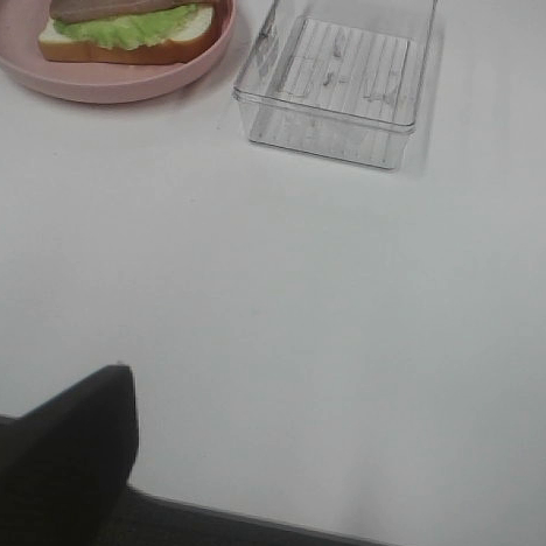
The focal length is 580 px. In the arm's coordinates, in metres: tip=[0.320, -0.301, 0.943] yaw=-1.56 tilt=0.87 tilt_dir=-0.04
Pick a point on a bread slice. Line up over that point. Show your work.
Bread slice: pixel (190, 41)
Where the gripper would land: (326, 514)
Error right in the picture: about -0.117 m
Error up in the picture: about 0.350 m
Picture right, in the arm's axes = (cos(yaw), sin(yaw)) = (cos(-1.56), sin(-1.56)) = (0.011, -1.000)
Picture up, in the arm's axes = (-sin(yaw), cos(yaw)) = (1.000, 0.011)
Move = error right * picture right + error up * picture up = -0.117 * (0.011, -1.000) + 0.350 * (1.000, 0.011) = (0.349, 0.121) m
New position = tip + move = (0.320, -0.301) + (0.349, 0.121) = (0.669, -0.180) m
Distance to move = sqrt(0.349^2 + 0.121^2) = 0.369 m
Lined up already (within 0.02 m)? 0.369 >= 0.02, so no
